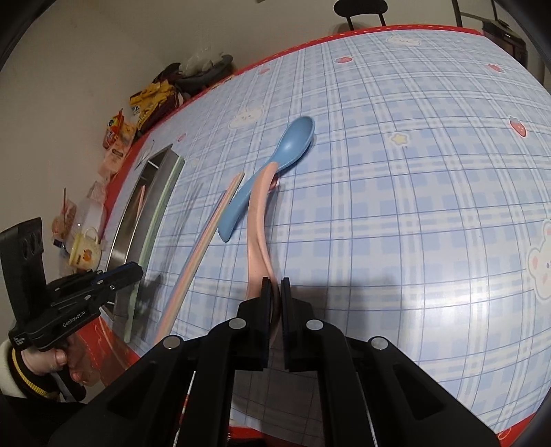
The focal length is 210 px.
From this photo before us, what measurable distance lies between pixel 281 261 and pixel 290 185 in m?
0.071

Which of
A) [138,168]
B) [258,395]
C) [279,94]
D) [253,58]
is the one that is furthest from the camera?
[253,58]

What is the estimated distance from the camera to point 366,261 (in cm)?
13.4

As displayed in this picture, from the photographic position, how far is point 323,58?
10.75 inches

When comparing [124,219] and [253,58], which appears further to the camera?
[253,58]

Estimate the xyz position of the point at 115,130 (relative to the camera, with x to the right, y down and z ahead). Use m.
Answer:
(-0.677, -0.418, 0.640)

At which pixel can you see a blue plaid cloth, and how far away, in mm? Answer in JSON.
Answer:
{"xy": [413, 206], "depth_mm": 129}

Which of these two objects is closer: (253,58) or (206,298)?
(206,298)

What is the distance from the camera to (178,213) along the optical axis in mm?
273

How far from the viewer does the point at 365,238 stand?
14.1 centimetres

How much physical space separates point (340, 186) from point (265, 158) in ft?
0.318

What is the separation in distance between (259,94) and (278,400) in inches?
15.91

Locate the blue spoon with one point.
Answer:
(277, 157)

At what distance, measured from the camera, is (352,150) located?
6.85 inches

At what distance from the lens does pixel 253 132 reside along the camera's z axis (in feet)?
0.853

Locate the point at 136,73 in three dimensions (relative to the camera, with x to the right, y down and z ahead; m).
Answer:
(-0.814, -0.915, 0.790)

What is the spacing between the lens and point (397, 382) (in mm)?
43

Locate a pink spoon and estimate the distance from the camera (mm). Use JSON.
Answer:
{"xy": [257, 213], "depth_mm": 152}

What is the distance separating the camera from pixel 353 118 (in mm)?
188

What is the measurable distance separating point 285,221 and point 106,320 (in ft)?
1.356
